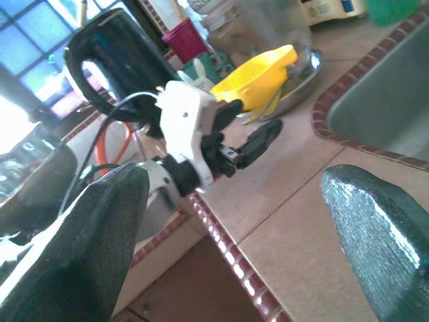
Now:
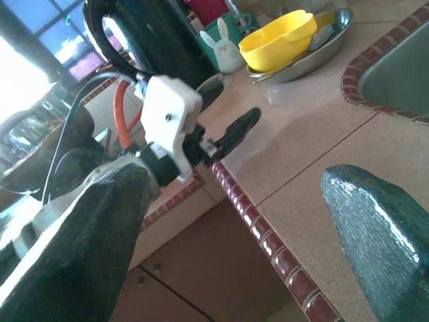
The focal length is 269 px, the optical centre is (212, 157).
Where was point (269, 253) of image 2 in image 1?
[252, 294]
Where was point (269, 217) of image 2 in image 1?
[250, 256]
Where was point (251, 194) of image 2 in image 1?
[231, 232]
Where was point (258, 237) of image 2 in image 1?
[240, 277]
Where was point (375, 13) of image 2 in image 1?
[337, 51]
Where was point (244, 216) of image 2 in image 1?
[226, 255]
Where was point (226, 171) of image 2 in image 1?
[208, 208]
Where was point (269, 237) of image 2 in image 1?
[251, 277]
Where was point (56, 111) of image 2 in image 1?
[38, 151]
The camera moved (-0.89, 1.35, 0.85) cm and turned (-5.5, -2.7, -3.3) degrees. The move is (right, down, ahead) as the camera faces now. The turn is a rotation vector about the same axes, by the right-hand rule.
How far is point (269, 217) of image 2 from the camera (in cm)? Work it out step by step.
In image 1: (250, 256)
Lens distortion: small
Without the rotation = (250, 256) rotated by (5.5, 2.7, 3.3) degrees = (257, 231)
Disparity in y = 231 - 217 = 14 px
Pixels from centre = 231 - 157 = 74 px
Depth = (focal length * move down - pixels from centre * move ahead) / disparity = (269 * 1.35 - 74 * 0.85) / 14 = (363.15 - 62.9) / 14 = 300.25 / 14 = 21.4 cm
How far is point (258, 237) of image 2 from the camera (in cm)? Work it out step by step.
In image 1: (240, 277)
Lens distortion: small
Without the rotation = (240, 277) rotated by (5.5, 2.7, 3.3) degrees = (246, 249)
Disparity in x = 246 - 258 = -12 px
Pixels from centre = 246 - 212 = 34 px
Depth = (focal length * move right - pixels from centre * move ahead) / disparity = (269 * (-0.89) - 34 * 0.85) / (-12) = (-239.41 - 28.9) / (-12) = -268.31 / (-12) = 22.4 cm
